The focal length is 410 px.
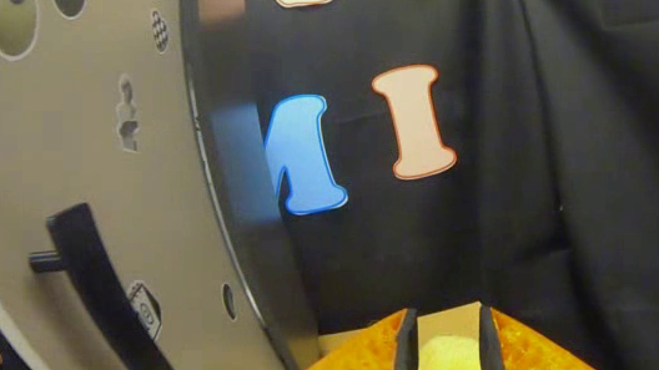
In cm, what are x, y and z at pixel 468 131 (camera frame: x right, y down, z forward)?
(35.5, -15.6, 97.2)

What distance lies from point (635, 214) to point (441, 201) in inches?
19.28

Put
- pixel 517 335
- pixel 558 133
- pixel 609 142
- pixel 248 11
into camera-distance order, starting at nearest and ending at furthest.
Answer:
pixel 517 335 → pixel 609 142 → pixel 558 133 → pixel 248 11

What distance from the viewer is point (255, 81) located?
938 millimetres

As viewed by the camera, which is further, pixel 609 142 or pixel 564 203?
pixel 564 203

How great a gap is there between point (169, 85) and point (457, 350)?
2.055 feet

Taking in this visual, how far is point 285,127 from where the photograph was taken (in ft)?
3.048

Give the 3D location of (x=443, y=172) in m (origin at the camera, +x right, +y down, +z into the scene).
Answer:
(0.291, -0.035, 0.993)

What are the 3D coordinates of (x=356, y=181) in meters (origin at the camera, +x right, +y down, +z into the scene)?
(0.066, -0.010, 0.989)

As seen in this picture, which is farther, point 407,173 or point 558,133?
point 407,173

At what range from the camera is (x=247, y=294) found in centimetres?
47.2

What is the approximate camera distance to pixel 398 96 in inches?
37.98

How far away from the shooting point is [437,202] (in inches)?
39.57

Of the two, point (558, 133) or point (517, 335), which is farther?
point (558, 133)

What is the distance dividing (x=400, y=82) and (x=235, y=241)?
682mm

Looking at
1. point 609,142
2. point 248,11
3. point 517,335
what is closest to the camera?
point 517,335

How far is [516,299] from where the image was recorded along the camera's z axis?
103.4 cm

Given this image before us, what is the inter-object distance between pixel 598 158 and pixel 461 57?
46.3cm

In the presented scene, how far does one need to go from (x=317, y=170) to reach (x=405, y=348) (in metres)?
0.842

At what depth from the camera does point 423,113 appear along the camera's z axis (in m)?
0.969

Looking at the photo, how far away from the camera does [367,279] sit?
103.3 centimetres

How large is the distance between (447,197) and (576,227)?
0.342 metres

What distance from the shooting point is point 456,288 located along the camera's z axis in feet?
3.444
